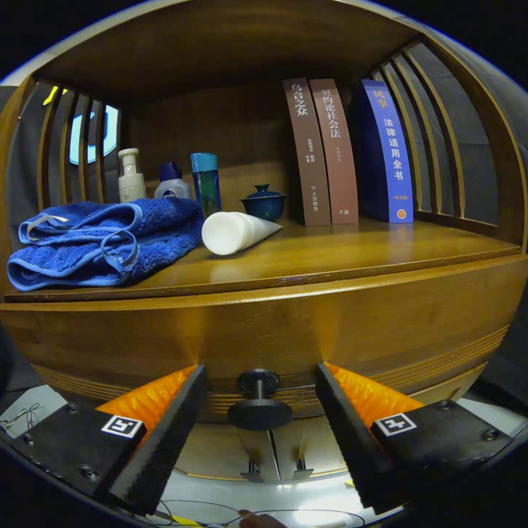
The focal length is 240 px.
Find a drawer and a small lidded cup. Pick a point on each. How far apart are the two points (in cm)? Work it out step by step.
Drawer: pixel (301, 334), depth ≈ 12.7 cm
Small lidded cup: pixel (264, 203), depth ≈ 34.0 cm
Difference across the image ≈ 15.7 cm
Depth difference = 34.0 − 12.7 = 21.3 cm
Distance = √(difference across the image² + depth difference²) = √(15.7² + 21.3²) = 26.5 cm
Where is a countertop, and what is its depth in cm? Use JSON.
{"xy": [372, 249], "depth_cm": 16.8}
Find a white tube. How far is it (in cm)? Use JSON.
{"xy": [235, 231], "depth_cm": 18.0}
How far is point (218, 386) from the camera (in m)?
0.142
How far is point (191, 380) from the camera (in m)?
0.114
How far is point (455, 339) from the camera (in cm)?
13.3
